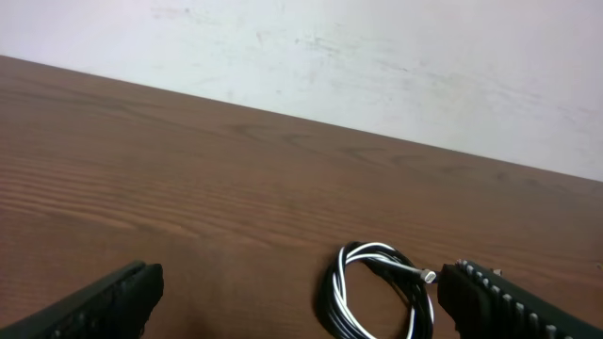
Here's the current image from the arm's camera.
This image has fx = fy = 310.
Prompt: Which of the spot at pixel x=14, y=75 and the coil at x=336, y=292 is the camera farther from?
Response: My answer is the spot at pixel x=14, y=75.

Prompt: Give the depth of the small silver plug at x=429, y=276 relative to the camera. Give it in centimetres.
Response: Depth: 29.7 centimetres.

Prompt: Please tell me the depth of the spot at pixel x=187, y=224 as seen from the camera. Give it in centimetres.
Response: Maybe 31.1 centimetres.

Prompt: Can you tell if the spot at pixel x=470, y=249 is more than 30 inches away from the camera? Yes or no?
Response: no

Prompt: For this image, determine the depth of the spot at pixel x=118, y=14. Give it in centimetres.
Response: The depth is 47.8 centimetres.

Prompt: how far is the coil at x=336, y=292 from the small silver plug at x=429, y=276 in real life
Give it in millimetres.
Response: My estimate is 101 millimetres.

